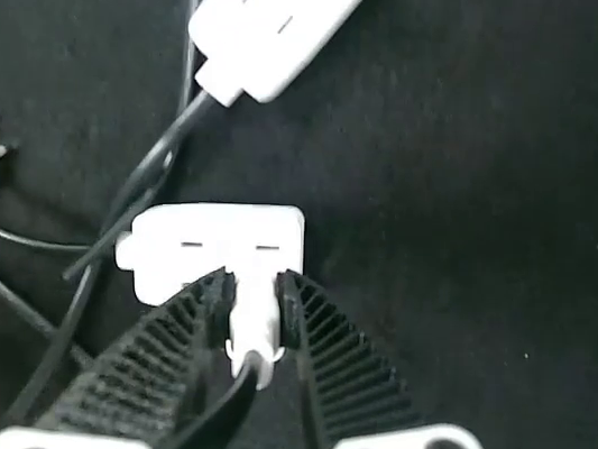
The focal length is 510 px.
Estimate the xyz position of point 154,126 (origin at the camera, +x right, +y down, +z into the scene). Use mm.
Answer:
(-45, -31, 157)

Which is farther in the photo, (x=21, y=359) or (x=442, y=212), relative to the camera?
(x=21, y=359)

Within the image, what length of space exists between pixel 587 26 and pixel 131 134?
133mm

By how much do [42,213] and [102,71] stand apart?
52mm

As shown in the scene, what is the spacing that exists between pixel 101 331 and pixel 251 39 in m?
0.111

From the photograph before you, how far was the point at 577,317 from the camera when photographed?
154 mm

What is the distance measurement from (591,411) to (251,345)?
11.3 cm

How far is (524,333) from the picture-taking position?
0.514ft

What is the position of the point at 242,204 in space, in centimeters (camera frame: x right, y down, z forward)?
(-1.7, -0.6, 15.1)

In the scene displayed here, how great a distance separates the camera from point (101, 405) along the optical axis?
0.086 metres

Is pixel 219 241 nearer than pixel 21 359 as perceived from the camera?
Yes

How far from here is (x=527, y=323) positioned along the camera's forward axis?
156mm

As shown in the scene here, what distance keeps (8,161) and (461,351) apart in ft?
0.519

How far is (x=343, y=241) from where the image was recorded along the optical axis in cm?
15.8

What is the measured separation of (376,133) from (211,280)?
0.213 feet

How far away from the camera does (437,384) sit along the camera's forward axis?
0.536ft

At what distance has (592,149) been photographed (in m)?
0.144

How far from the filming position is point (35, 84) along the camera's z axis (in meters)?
0.159

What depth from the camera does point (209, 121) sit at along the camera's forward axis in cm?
15.5

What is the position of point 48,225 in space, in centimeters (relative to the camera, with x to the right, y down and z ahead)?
(-8.4, 0.0, 16.9)
